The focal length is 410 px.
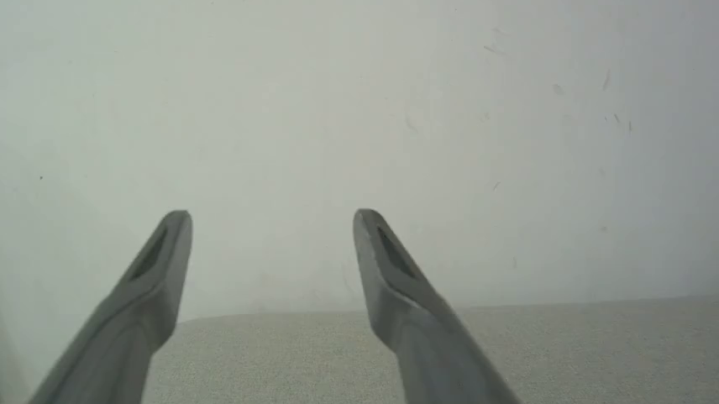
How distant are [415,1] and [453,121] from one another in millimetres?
174

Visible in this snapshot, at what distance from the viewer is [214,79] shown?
1.879ft

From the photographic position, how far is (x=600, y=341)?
44.5 cm

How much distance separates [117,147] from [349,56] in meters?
0.389

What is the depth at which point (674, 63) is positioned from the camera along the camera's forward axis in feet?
1.922

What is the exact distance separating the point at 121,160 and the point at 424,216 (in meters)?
0.480

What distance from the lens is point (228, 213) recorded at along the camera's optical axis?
0.636 metres

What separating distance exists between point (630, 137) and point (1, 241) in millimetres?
1003

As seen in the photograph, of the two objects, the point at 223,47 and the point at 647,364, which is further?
the point at 223,47

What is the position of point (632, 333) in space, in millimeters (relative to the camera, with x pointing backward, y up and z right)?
(-454, -126, 263)

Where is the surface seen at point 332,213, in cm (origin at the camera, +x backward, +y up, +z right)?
(-63.9, -1.8, -4.4)

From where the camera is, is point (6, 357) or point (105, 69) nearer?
point (105, 69)

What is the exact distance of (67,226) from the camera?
2.051 ft

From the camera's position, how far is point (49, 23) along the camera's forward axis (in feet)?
1.749

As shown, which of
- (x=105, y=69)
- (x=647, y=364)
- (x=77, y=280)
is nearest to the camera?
(x=647, y=364)

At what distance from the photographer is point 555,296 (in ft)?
2.213

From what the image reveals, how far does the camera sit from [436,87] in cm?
59.0

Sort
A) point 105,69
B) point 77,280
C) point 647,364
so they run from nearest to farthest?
point 647,364 < point 105,69 < point 77,280

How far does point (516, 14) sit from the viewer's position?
565 millimetres

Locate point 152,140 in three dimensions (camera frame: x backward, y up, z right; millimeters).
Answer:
(-594, 94, -323)

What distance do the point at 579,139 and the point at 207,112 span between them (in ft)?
1.740

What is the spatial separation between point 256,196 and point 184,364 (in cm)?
26.0

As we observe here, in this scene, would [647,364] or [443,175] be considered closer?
[647,364]
